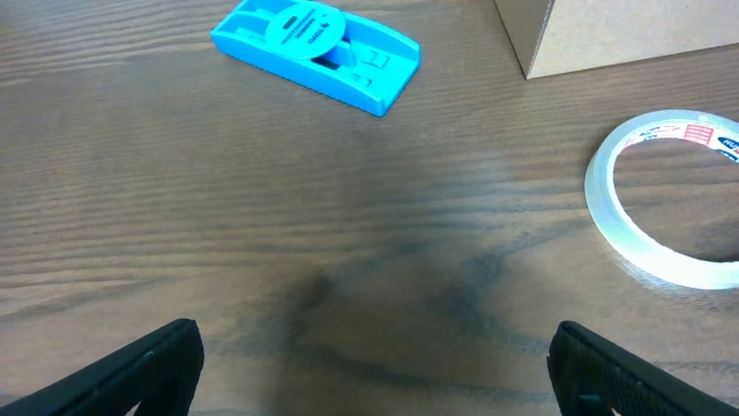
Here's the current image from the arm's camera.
Seen from the camera, of the spot at pixel (217, 132) and the spot at pixel (183, 250) the further one is the spot at pixel (217, 132).
The spot at pixel (54, 93) sits 28.1 cm from the camera.
The estimated depth of the spot at pixel (657, 284) from the camera is 17.4 cm.
Seen from the camera, the spot at pixel (592, 310) lies at a depth of 17.3 cm.
The camera sees the spot at pixel (540, 41) at a depth of 21.0 cm.
In this image, the depth of the spot at pixel (217, 350) is roughly 18.5 cm.
